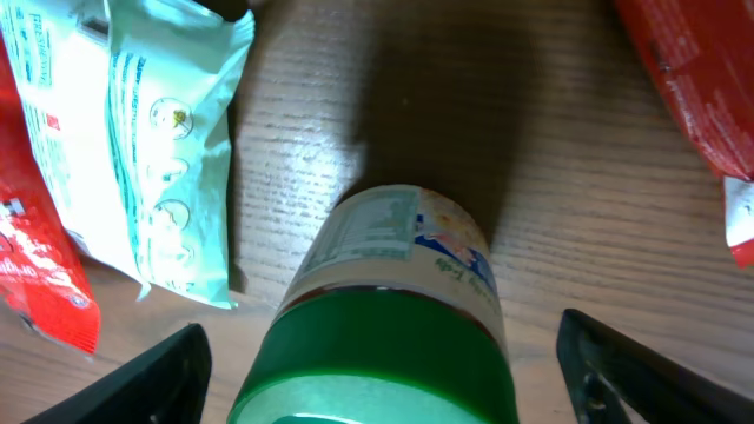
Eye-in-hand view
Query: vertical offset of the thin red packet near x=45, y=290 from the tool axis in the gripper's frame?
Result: 2.4 centimeters down
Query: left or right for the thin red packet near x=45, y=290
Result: left
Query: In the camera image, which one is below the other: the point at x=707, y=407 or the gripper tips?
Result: the point at x=707, y=407
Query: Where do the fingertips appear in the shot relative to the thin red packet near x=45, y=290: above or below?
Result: below
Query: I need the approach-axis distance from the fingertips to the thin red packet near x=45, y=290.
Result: about 5.6 centimeters
